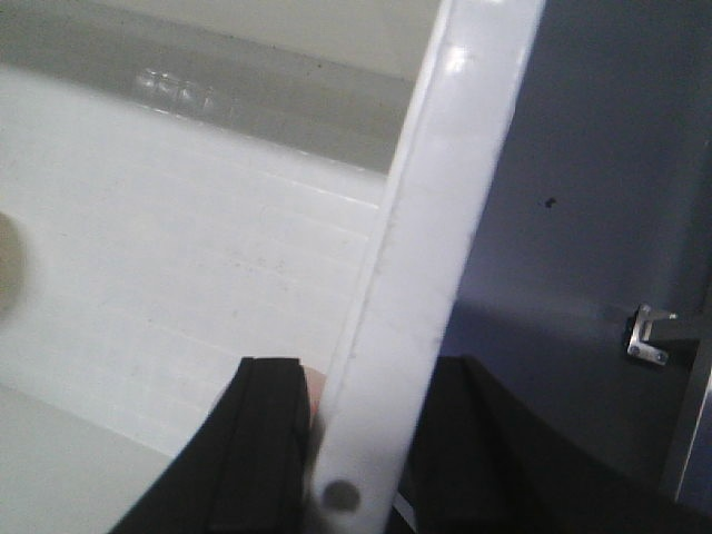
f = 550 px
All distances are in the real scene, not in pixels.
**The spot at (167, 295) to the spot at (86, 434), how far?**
about 102 millimeters

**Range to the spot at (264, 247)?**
about 325 millimeters

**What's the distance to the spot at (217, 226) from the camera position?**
about 328 millimeters

